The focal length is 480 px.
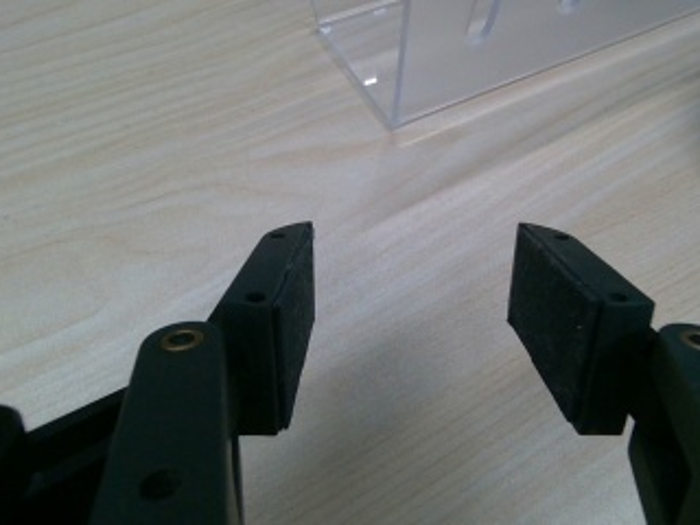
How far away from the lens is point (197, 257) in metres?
0.149

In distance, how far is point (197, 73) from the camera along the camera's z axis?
0.188 m

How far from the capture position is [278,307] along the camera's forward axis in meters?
0.072

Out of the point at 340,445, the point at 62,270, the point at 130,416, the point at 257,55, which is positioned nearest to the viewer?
the point at 130,416

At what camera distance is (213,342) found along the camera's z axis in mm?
68

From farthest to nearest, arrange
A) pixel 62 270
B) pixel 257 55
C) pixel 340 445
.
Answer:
pixel 257 55
pixel 62 270
pixel 340 445

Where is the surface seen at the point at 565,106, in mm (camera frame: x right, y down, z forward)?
(85, -62, 181)

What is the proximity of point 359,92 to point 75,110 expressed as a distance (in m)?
0.104

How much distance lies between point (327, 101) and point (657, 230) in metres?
0.126

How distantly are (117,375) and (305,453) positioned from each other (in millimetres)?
55

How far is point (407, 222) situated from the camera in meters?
0.154

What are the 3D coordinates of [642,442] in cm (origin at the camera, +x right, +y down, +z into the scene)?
(4.5, 2.8, 7.0)

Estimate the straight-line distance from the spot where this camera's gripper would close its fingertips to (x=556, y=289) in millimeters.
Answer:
37

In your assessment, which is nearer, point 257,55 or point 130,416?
point 130,416

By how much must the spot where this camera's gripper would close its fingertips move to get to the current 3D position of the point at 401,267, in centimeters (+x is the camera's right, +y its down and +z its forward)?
(-0.2, 0.0, 3.5)

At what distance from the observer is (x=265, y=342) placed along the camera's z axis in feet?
0.240

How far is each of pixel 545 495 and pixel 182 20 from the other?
21.7 cm

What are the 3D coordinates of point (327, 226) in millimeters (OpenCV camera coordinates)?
(-7, -12, 154)

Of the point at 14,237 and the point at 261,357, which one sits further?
the point at 14,237

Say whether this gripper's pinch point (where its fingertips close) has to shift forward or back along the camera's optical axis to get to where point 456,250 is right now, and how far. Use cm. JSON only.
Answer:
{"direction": "forward", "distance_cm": 3.8}

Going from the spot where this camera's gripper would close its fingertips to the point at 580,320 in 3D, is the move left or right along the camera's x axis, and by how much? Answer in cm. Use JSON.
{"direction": "right", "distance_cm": 1.9}

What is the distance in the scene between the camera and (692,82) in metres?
0.188

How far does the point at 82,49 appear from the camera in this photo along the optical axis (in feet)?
0.635

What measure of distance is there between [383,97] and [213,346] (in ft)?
0.463

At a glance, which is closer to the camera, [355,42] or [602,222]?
[602,222]

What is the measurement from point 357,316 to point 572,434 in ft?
0.217

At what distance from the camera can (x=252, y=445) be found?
0.404ft
